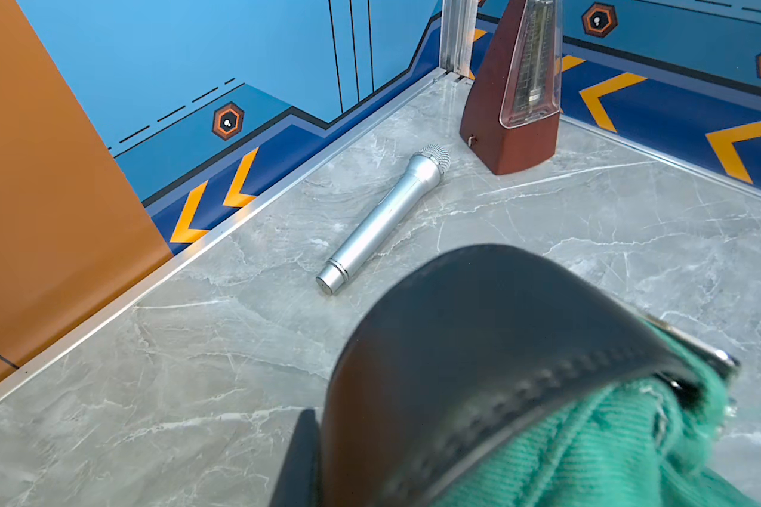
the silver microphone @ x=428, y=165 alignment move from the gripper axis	right: 12 cm, down: 10 cm
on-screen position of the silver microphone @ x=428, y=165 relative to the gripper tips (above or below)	above
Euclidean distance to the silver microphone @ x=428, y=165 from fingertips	44 cm
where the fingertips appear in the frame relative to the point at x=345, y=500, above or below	above
